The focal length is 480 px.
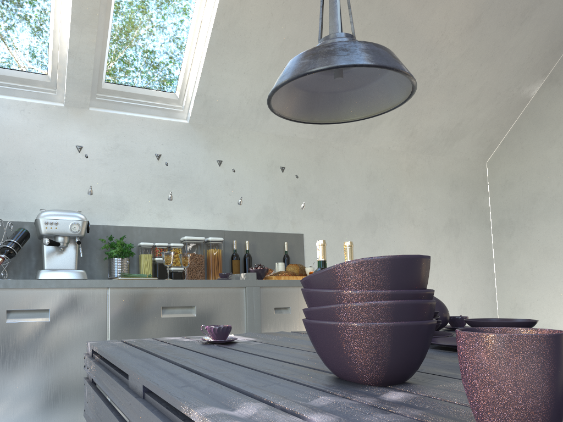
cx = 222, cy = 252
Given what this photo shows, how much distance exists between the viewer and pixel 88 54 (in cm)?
338

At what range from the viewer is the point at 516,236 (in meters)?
4.97

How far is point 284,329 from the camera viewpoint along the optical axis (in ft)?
11.5

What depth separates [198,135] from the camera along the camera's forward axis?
3.98 metres

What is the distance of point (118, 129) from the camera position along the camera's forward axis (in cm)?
372

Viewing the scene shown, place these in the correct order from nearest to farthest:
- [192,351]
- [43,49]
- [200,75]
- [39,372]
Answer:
[192,351] → [39,372] → [43,49] → [200,75]

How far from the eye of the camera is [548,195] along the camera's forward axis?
468 cm

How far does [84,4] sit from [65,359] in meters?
2.30

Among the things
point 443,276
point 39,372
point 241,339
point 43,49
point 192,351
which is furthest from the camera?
point 443,276

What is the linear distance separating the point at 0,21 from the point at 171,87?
1.28m

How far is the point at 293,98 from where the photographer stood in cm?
157

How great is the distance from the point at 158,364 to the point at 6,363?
208 cm

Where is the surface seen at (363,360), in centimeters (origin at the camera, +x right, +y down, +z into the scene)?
(22, 17, 76)

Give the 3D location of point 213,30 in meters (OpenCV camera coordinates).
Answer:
(-0.04, -1.62, 3.51)

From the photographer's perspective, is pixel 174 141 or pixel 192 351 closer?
pixel 192 351

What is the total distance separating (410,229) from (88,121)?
3.19 metres

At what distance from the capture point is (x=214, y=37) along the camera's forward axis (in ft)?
11.6

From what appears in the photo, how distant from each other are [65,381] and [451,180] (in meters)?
4.29

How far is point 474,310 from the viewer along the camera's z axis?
5.02 meters

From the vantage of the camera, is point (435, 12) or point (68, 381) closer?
point (68, 381)

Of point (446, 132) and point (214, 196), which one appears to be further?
point (446, 132)

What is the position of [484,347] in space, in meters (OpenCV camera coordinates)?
(0.26, 0.09, 0.47)

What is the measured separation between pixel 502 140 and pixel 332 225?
2.30 m
